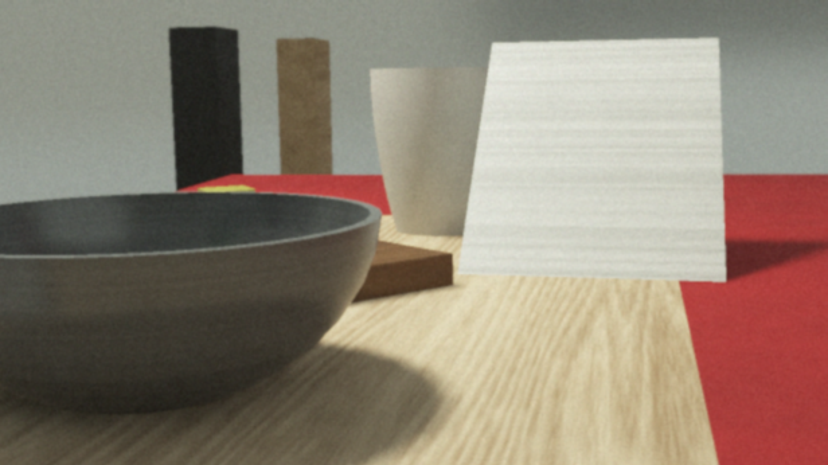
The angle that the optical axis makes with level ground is 8°.
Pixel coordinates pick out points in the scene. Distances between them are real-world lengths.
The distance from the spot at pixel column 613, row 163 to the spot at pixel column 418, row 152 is 4.3in.
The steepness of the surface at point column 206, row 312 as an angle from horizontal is 68°.
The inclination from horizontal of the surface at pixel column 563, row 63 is 44°.
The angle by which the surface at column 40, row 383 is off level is 46°.
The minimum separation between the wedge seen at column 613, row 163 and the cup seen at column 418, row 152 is 0.2in.
